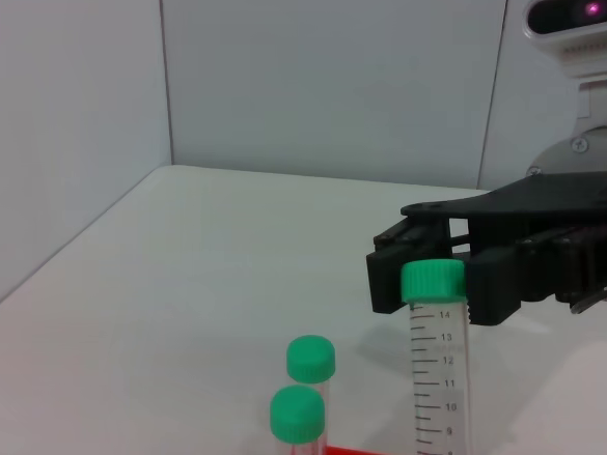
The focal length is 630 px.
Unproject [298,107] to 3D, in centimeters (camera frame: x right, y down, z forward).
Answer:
(-0.6, -14.9, 78.3)

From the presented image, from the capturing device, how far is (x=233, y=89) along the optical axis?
78.5 cm

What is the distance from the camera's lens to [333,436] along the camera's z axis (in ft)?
1.284

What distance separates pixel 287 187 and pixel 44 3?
13.19 inches

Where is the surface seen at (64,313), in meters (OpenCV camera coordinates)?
(-0.189, 0.068, 0.500)

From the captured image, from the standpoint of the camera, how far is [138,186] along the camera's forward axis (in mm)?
743

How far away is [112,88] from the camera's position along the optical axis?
2.151ft

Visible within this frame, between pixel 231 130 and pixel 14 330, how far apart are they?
1.342ft

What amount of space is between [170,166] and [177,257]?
0.819 ft

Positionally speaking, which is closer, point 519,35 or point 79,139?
point 79,139

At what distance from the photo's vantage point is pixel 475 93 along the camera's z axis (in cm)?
74.5

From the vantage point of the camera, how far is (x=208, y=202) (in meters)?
0.708

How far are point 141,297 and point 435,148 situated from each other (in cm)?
42.2

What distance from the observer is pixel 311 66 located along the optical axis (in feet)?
2.490

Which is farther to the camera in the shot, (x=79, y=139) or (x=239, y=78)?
(x=239, y=78)

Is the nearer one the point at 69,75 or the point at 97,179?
the point at 69,75

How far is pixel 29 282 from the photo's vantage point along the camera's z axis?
1.770 feet

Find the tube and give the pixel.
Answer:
[437,381]
